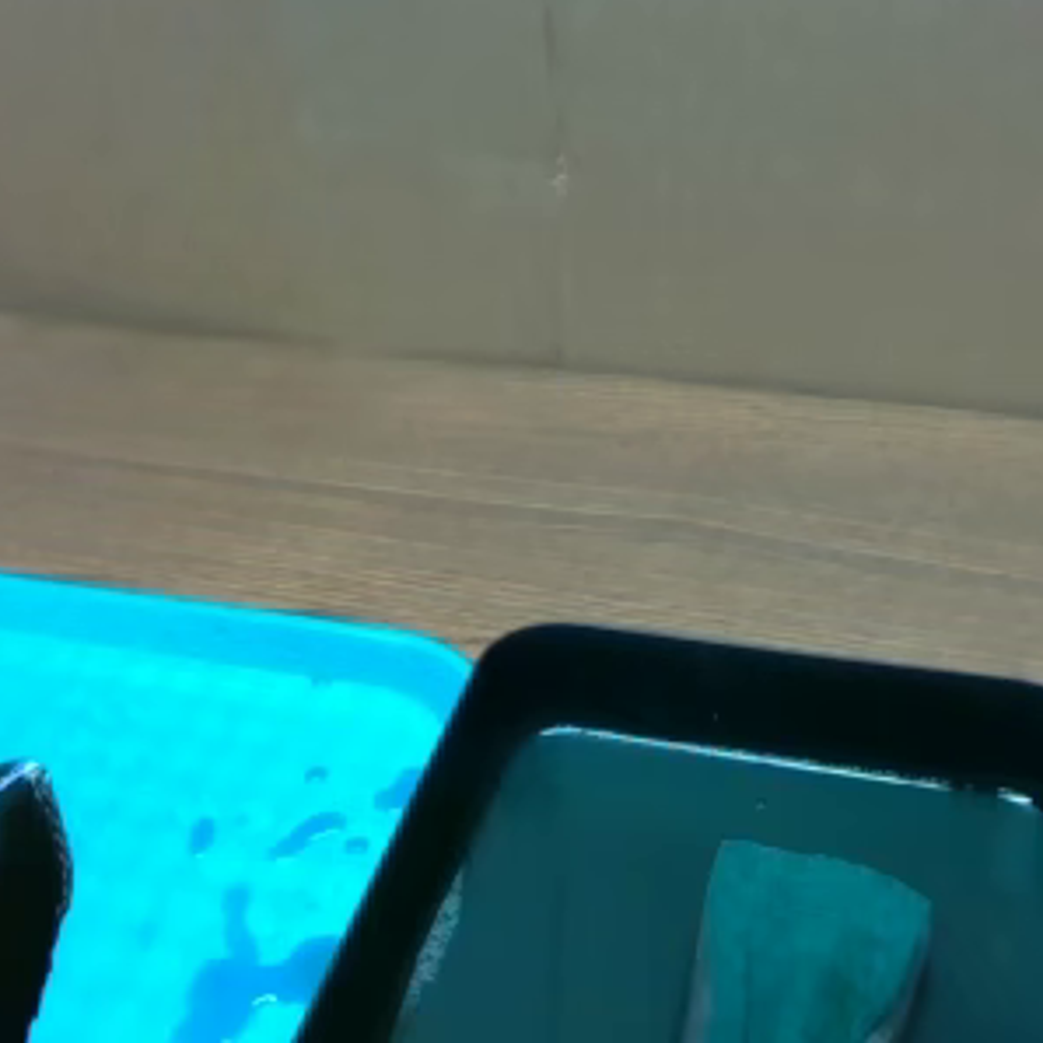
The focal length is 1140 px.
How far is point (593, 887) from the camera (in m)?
0.312
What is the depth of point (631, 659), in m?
0.358
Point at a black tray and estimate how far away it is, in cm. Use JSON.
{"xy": [789, 701], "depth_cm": 35.1}
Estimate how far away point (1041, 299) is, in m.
0.578
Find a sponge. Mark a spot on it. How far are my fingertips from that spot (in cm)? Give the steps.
Where the fingertips would meet: at (600, 825), depth ≈ 9.5 cm
Sponge: at (806, 932), depth ≈ 26.5 cm
Ahead = object depth - fingertip depth = 26.5 - 9.5 = 17.0 cm
Right of the fingertips ≈ 4.8 cm
Down from the fingertips ≈ 8.8 cm
Distance = √(ahead² + right² + down²) = √(17.0² + 4.8² + 8.8²) = 19.7 cm
